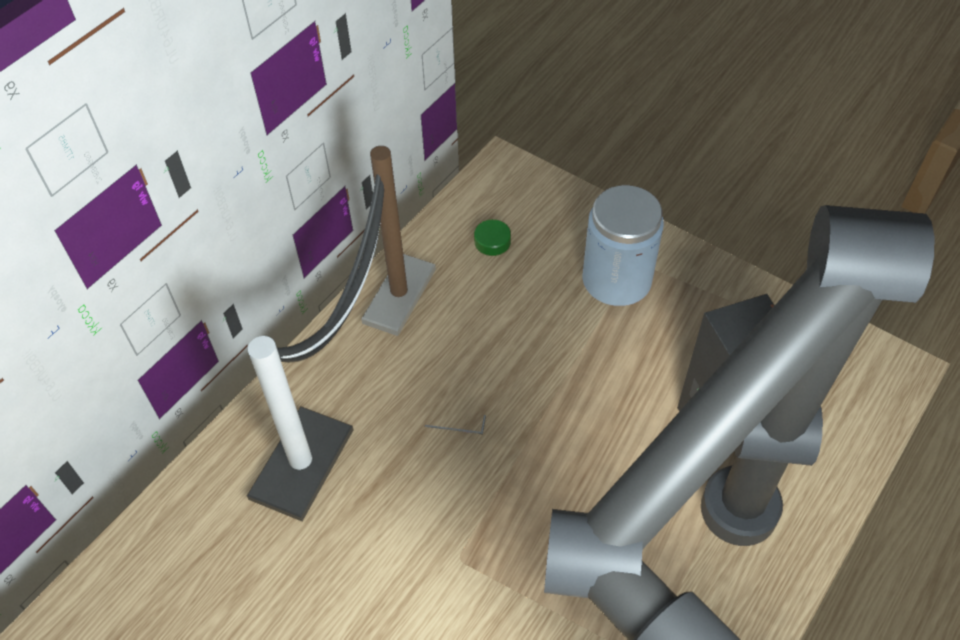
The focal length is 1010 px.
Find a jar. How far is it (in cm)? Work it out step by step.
Position in the image: (622, 245)
Endpoints: (609, 304), (633, 186)
Span in the image = √((633 − 609)² + (304 − 186)²) = 120 px
Actual span ≈ 15.4 cm
Distance = focal length × actual span / span in the image = 1010 × 15.4 / 120 = 129.6 cm
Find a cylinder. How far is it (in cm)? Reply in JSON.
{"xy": [492, 237], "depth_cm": 133.6}
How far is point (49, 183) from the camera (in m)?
0.93
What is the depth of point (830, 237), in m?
0.70
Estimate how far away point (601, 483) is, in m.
1.15
